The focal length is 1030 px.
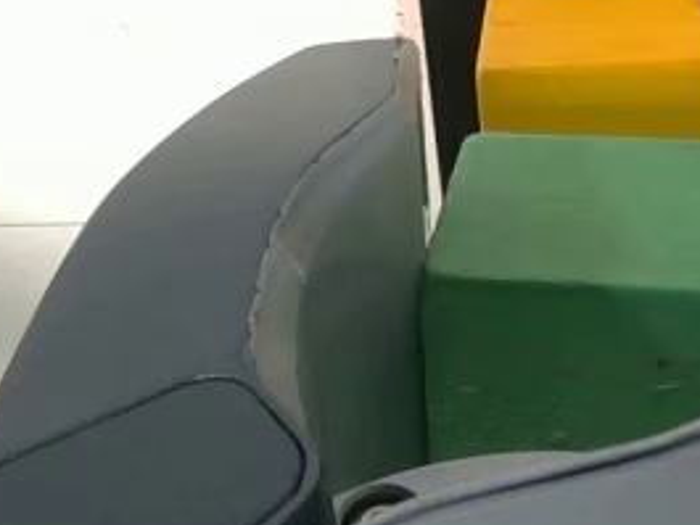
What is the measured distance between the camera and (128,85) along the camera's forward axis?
277 millimetres

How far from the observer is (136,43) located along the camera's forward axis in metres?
0.270

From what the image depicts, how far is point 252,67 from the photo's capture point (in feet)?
0.877

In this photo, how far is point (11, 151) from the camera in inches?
11.71

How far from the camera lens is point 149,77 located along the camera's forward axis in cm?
27.5
